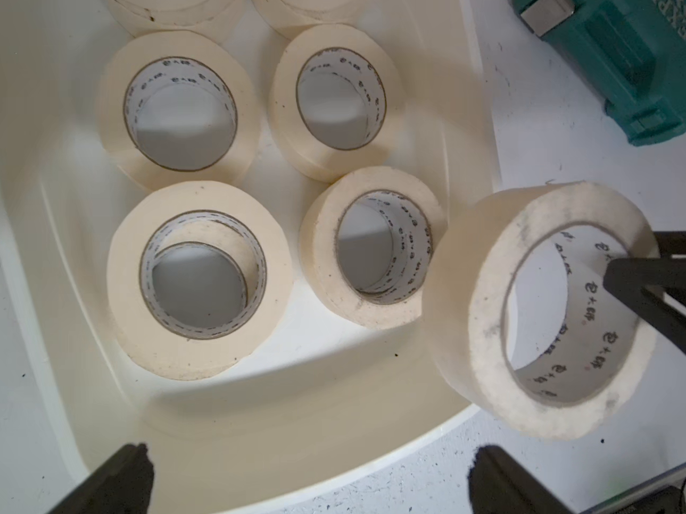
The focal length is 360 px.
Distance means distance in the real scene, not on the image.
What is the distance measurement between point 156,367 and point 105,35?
243 millimetres

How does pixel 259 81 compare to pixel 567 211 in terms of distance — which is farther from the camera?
pixel 259 81

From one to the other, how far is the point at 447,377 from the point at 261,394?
0.181 meters

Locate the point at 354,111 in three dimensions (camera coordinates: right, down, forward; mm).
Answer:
(8, -126, 334)

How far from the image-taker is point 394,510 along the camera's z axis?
0.352 m

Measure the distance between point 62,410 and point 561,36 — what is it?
53.6 centimetres

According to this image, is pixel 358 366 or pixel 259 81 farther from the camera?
pixel 358 366

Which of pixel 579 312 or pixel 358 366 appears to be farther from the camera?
pixel 358 366

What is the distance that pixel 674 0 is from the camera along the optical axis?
414 millimetres

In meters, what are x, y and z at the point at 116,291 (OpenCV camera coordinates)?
(-0.139, 0.020, 0.207)

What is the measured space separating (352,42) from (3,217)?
0.272m

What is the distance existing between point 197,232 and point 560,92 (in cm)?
42.1

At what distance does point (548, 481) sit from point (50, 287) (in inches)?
19.88

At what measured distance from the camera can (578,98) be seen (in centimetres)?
43.6

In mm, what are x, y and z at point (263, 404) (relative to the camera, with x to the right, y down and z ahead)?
(-71, 122, 307)

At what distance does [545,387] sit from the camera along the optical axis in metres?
0.192

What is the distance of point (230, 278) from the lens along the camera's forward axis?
296mm

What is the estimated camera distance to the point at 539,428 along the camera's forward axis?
7.06 inches

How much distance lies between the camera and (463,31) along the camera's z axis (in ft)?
0.950

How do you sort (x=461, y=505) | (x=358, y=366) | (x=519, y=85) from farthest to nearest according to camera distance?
1. (x=519, y=85)
2. (x=461, y=505)
3. (x=358, y=366)

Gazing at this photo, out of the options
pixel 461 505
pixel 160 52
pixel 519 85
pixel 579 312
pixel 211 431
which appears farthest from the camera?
pixel 519 85

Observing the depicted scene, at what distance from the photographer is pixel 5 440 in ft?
0.798

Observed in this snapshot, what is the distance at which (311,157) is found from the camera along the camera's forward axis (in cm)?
28.7
